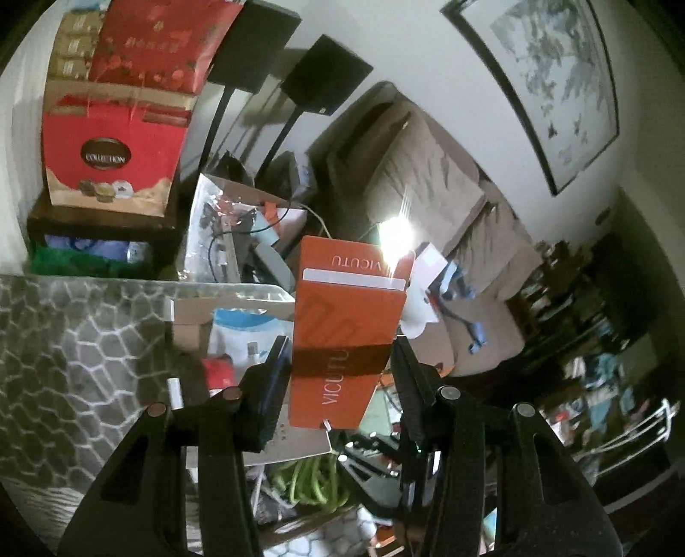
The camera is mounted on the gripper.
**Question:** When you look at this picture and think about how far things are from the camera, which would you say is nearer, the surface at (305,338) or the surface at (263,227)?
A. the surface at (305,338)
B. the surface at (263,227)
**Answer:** A

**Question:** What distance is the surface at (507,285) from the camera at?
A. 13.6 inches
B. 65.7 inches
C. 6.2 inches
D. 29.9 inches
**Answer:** B

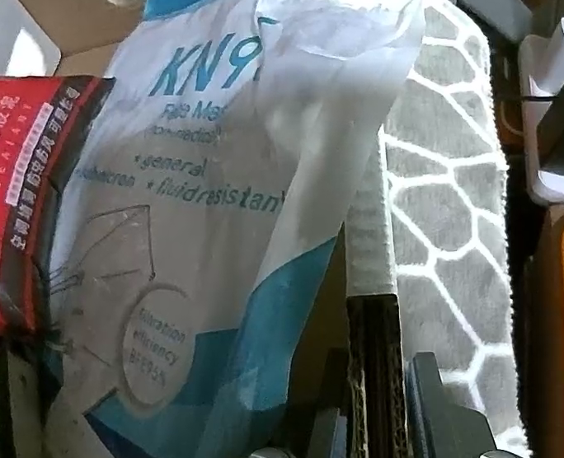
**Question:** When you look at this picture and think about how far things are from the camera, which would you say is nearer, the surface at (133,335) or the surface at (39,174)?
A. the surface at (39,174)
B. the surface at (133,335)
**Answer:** B

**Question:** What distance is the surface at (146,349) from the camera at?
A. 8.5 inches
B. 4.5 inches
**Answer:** B

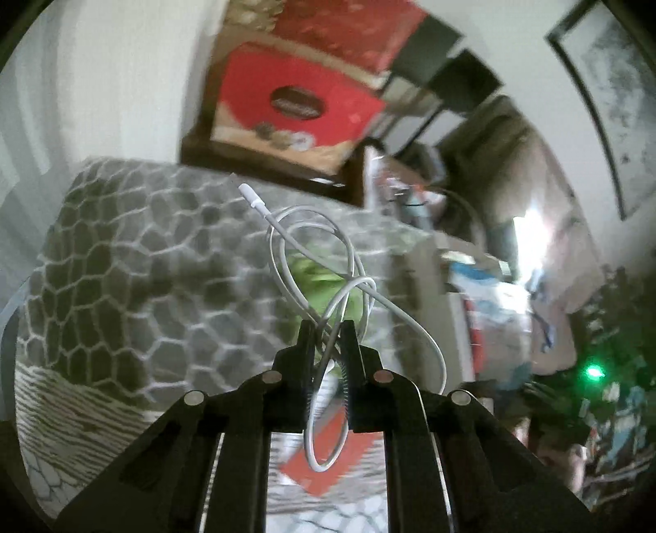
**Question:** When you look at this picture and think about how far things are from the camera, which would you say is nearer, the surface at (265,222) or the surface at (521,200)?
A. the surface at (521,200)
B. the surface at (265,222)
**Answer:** B

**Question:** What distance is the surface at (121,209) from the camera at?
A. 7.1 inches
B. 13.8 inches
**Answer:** A

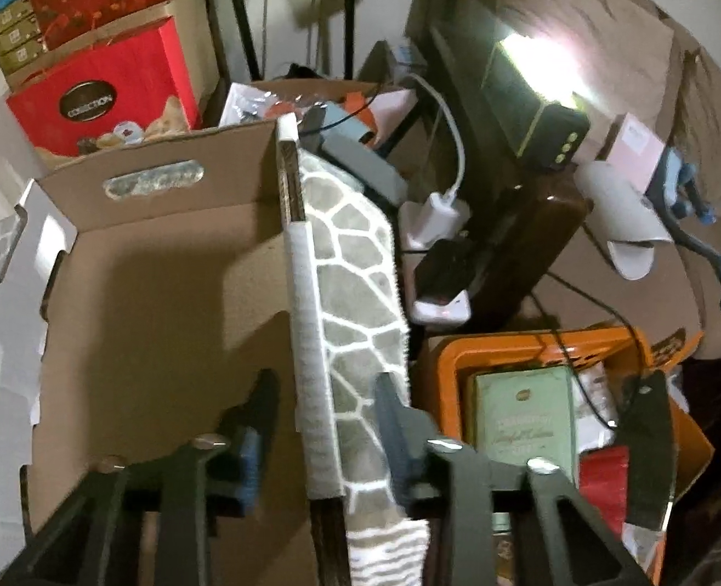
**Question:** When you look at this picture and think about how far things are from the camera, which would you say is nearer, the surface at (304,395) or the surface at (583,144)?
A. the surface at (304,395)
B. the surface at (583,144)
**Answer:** A

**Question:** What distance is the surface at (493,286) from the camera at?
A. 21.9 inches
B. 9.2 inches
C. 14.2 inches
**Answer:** C

